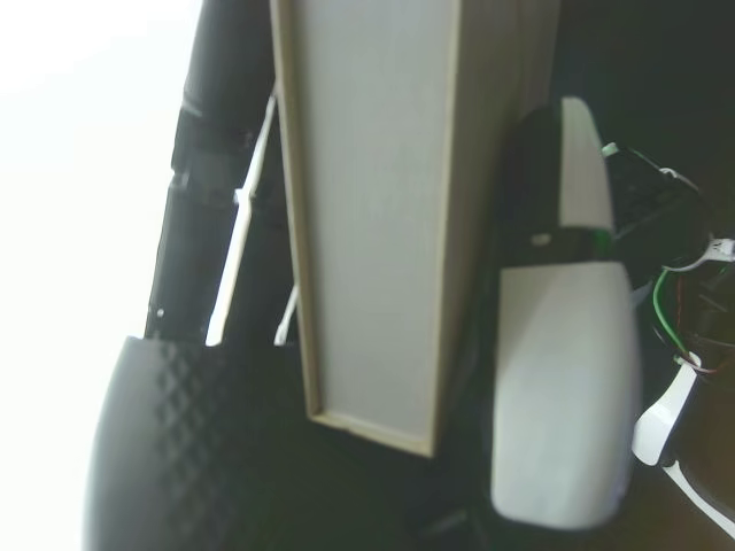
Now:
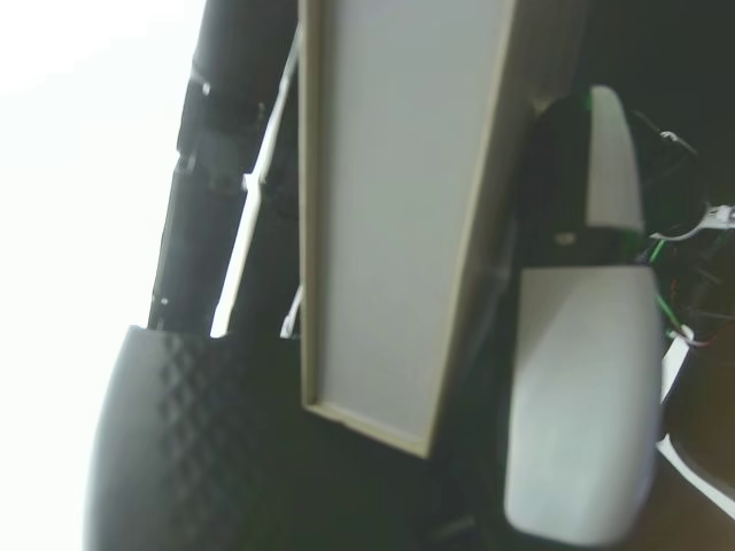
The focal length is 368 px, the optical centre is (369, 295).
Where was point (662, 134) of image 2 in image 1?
[661, 171]
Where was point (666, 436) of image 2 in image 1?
[675, 463]
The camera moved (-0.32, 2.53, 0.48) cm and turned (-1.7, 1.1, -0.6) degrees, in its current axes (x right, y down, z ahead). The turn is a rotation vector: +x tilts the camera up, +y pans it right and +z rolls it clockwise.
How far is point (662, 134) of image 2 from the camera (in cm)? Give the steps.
Match in image 1: (661, 171)
Lens distortion: too large to triangulate
Depth ≈ 31.1 cm
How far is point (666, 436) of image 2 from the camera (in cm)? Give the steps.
Match in image 1: (675, 463)
Lens distortion: too large to triangulate
Depth ≈ 47.9 cm
